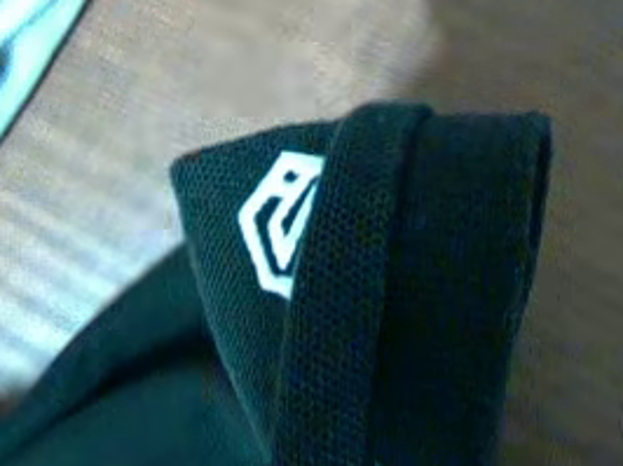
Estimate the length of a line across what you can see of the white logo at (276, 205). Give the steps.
Physical size: about 1.6 cm
Endpoints: (258, 279), (290, 154)
Apparent size = sqrt((290 - 258)^2 + (279 - 154)^2) = 129 px
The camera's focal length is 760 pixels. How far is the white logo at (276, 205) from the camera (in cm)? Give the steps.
Distance = focal length * physical size / apparent size = 760 * 1.6 / 129 = 9.4 cm
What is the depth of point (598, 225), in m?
0.196
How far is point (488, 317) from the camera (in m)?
0.085
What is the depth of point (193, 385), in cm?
20.2
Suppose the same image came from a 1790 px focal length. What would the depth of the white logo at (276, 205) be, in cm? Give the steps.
Distance = focal length * physical size / apparent size = 1790 * 1.6 / 129 = 22.2 cm
